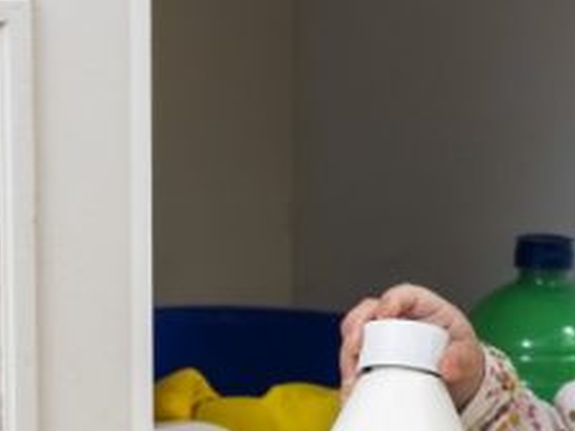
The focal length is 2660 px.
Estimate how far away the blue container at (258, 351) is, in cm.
165.9
